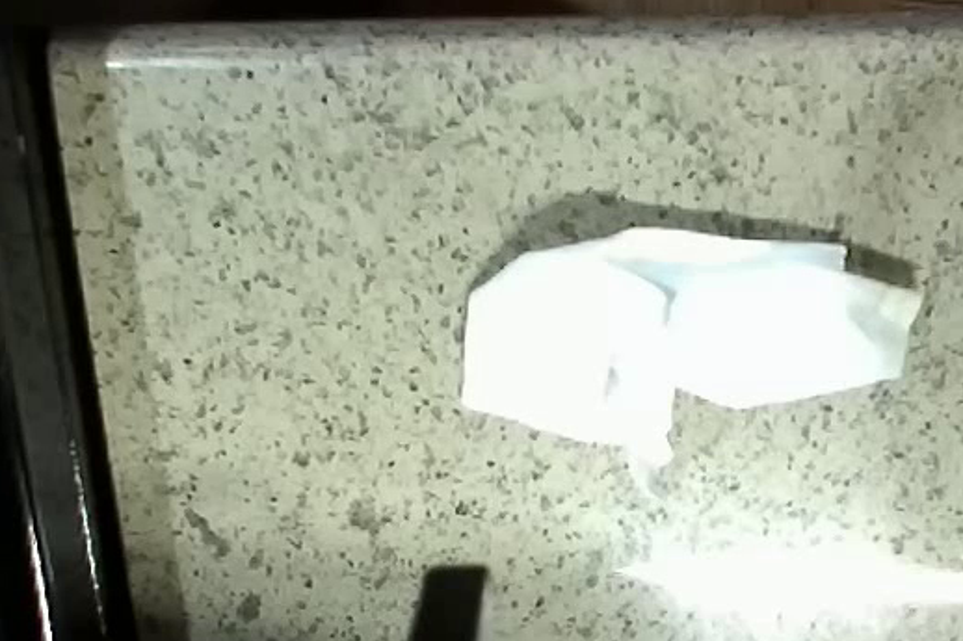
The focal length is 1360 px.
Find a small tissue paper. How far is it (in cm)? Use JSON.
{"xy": [646, 314], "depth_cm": 46.1}
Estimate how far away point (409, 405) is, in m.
0.49
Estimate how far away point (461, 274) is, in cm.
47.1
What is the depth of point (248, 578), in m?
0.51
